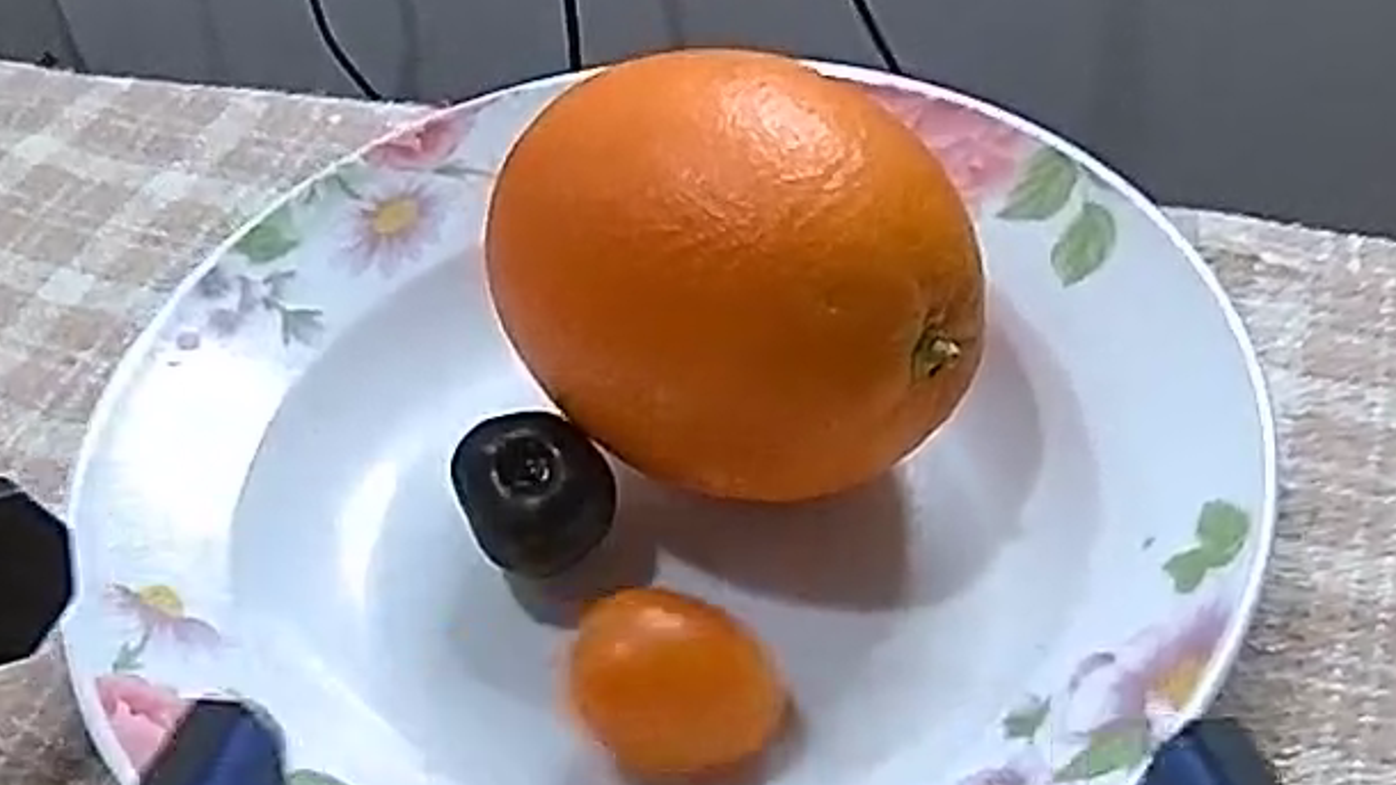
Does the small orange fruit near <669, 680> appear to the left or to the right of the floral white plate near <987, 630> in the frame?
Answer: left
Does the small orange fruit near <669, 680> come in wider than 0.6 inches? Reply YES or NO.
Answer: YES
